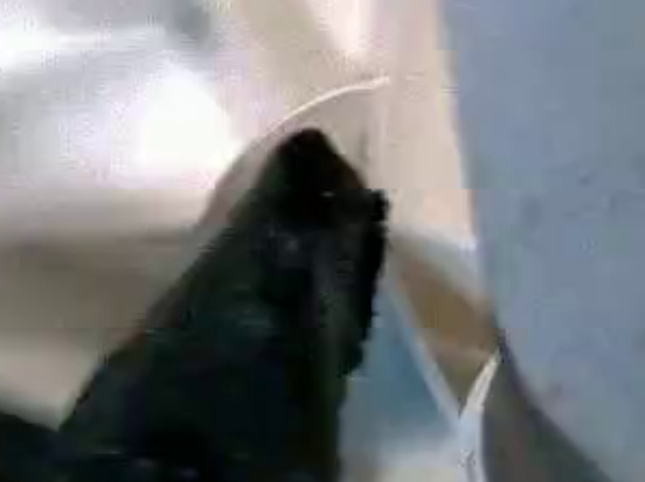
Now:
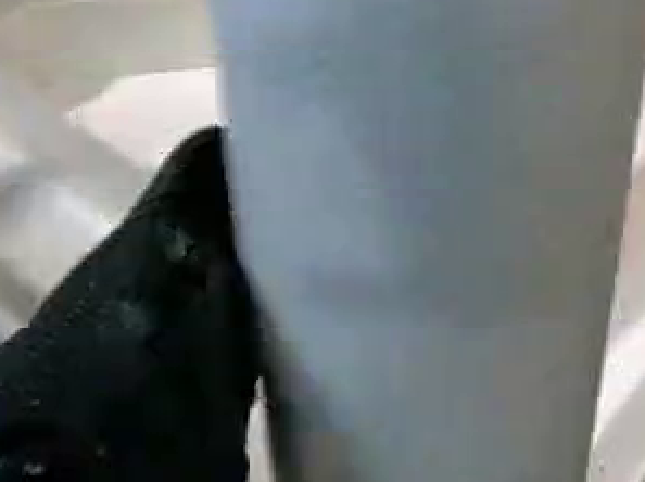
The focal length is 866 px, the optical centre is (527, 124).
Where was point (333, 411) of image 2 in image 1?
moved
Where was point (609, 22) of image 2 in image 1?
moved
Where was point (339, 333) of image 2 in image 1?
moved
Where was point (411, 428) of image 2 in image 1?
moved
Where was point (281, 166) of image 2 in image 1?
moved
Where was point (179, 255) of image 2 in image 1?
on the gripper
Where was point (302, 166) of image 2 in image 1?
moved
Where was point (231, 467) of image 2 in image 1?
on the gripper
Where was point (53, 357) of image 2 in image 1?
on the gripper
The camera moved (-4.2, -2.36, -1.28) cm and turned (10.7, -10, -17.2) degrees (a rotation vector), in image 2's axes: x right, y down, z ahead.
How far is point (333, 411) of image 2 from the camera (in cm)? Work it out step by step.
Same point in image 1: it moved, so can't triangulate
Depth by eye ≈ 8.3 cm
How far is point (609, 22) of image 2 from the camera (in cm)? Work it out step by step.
Same point in image 1: it moved, so can't triangulate
Depth by eye ≈ 7.0 cm
